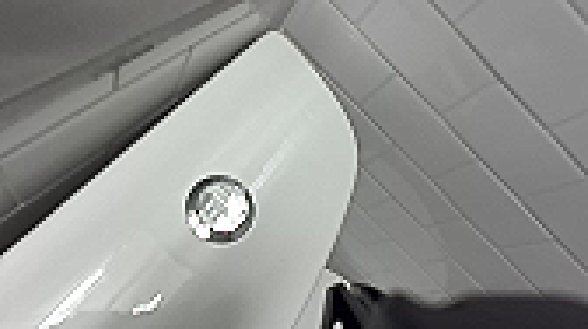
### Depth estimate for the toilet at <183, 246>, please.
I'd estimate 25.3 centimeters.

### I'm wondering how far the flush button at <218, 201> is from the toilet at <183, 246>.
Close to 4.9 centimeters.

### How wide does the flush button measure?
Maybe 5.9 centimeters.

